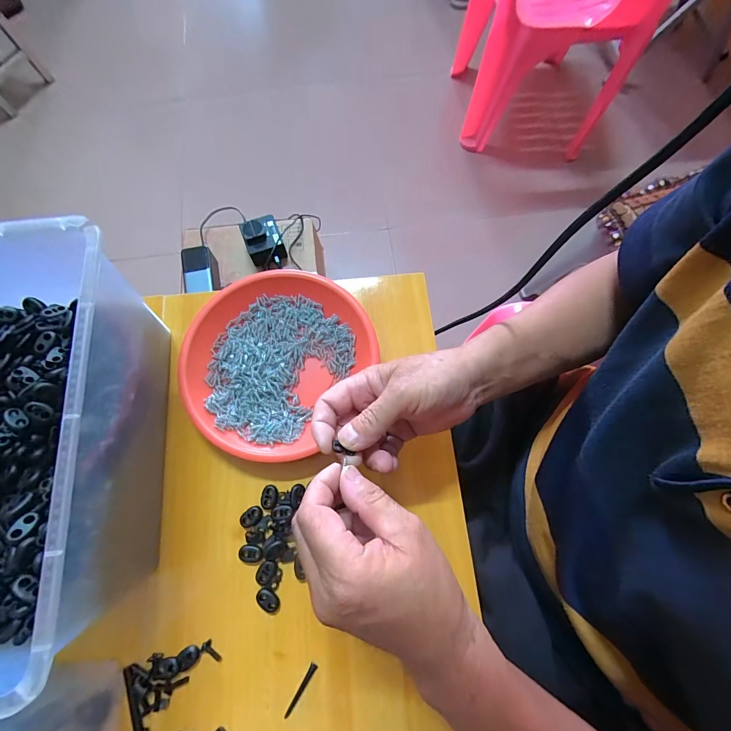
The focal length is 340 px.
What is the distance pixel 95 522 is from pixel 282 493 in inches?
5.66

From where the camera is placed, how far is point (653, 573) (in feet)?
0.729

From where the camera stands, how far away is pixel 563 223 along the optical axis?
1.016m

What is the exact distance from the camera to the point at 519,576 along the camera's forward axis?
372mm

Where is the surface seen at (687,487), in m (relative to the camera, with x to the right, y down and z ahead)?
(0.180, 0.069, 0.194)

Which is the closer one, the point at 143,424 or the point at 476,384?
the point at 476,384

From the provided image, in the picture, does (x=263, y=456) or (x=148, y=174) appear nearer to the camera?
(x=263, y=456)

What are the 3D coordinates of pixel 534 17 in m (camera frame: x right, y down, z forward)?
(0.456, -0.940, 0.940)

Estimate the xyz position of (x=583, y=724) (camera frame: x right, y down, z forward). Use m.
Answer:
(0.146, 0.240, 0.230)

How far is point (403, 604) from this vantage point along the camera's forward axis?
0.187m

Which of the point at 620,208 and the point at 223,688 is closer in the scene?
the point at 223,688

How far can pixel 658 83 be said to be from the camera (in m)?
1.226

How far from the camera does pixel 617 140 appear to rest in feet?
4.420

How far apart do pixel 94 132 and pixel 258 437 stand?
182.8 cm

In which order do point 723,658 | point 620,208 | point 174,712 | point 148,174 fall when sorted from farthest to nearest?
1. point 148,174
2. point 620,208
3. point 174,712
4. point 723,658

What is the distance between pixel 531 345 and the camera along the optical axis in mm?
296

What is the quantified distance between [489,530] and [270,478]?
24.8 centimetres

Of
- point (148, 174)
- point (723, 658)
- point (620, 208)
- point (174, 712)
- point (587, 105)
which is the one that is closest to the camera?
point (723, 658)

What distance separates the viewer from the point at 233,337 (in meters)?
0.361

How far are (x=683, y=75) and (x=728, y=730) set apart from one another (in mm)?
1836

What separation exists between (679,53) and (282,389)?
1.743m

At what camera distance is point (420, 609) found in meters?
0.190

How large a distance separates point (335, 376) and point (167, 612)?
0.264 meters
